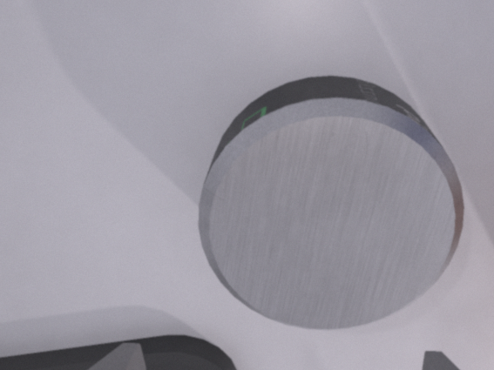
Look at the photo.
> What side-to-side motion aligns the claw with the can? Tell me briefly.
From here, 1.0 centimeters to the right.
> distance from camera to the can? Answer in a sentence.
It's 15.7 centimeters away.
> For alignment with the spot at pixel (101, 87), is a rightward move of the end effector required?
no
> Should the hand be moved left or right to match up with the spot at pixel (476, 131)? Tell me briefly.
Right, I think.
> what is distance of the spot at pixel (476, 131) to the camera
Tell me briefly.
Approximately 18.6 centimeters.
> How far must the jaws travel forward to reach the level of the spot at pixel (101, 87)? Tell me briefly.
About 8.5 centimeters along the axis.
